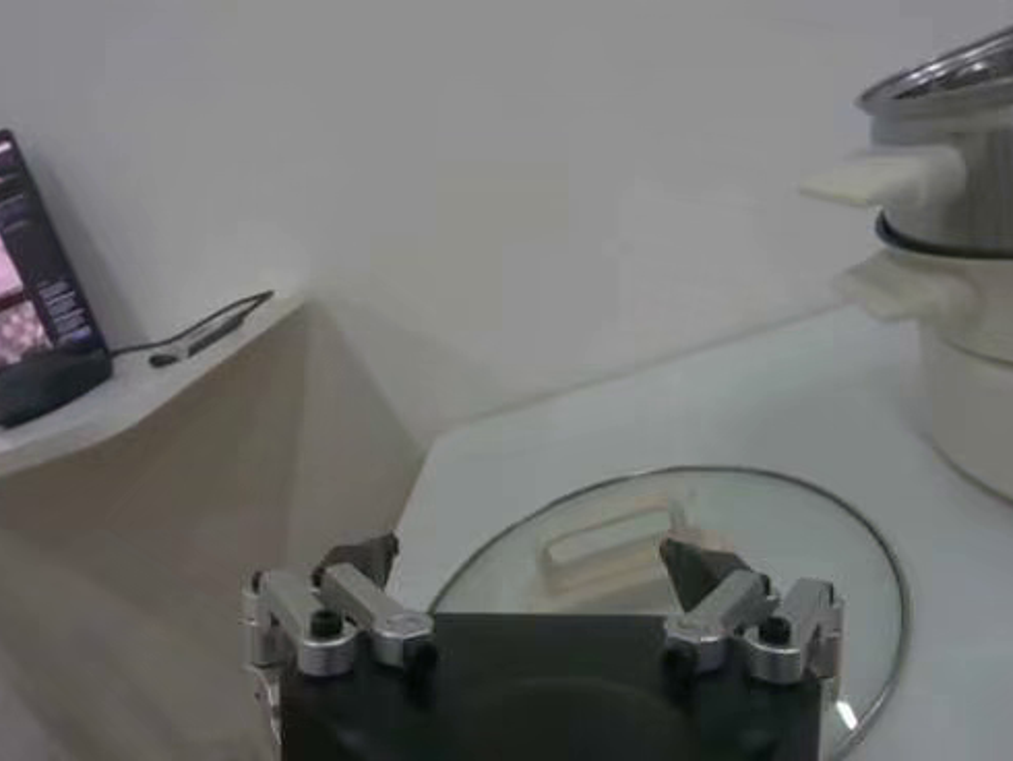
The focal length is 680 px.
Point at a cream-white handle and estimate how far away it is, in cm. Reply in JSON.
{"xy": [896, 178], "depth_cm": 30.2}
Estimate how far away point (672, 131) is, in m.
0.652
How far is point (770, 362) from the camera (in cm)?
62.1
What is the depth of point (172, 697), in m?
0.982
